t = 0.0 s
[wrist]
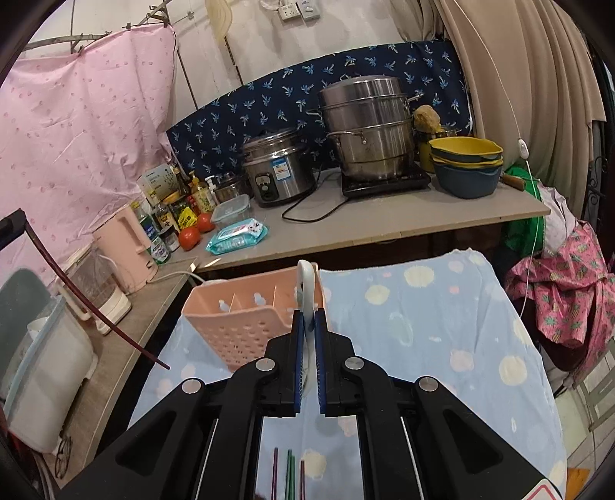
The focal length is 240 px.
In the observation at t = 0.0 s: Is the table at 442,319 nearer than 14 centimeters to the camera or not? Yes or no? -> No
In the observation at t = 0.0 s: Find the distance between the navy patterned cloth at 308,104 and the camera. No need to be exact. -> 86 centimeters
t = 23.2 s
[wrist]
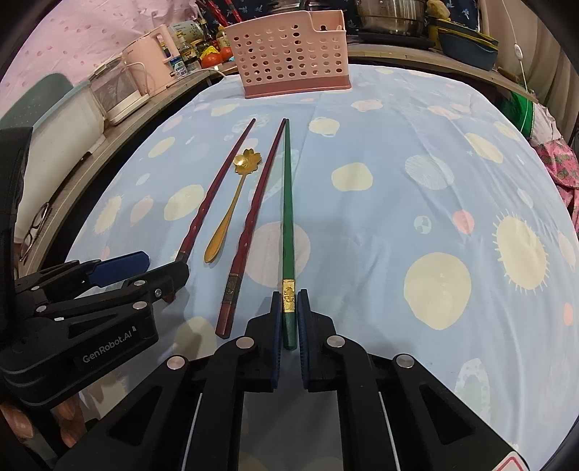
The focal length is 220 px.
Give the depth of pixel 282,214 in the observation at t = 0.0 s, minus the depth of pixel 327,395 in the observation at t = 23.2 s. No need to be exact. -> 69 centimeters
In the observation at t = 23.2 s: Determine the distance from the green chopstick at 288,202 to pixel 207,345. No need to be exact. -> 11 centimeters
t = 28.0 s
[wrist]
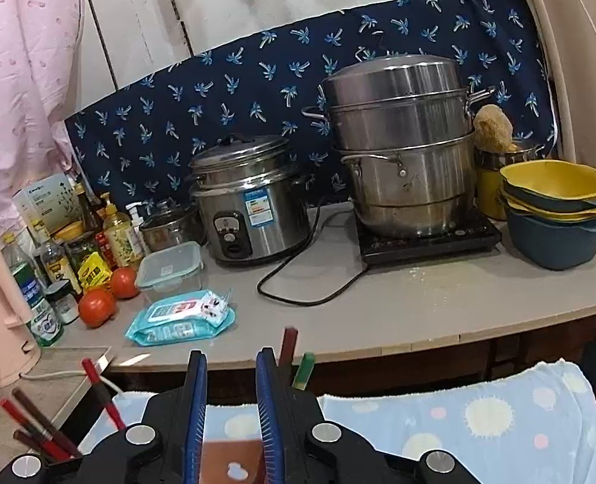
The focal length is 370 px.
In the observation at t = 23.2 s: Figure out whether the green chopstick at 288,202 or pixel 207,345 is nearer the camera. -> Pixel 207,345
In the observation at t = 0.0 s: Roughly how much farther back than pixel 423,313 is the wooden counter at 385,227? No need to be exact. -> 20 centimeters
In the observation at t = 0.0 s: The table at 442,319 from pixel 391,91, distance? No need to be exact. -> 59 centimeters
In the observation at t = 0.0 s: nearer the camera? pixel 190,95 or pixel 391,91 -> Pixel 391,91
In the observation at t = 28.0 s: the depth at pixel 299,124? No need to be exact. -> 97 centimeters
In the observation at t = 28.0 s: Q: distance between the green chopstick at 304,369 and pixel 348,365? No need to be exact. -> 33 centimeters
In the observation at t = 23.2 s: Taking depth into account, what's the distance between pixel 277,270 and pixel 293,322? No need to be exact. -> 4 centimeters
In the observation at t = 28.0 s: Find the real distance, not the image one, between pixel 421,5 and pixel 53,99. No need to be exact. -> 110 centimeters
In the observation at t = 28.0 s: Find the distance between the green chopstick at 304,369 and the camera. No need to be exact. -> 22 centimeters
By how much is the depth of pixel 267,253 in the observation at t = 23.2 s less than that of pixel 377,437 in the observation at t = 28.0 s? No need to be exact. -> 23 centimeters
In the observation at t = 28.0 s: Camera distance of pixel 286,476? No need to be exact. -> 7 centimeters
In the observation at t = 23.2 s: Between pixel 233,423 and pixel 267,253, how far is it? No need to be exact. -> 11 centimeters
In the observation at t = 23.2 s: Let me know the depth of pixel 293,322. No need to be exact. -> 11 centimeters
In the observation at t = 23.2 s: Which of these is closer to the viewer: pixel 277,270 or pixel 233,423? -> Pixel 233,423
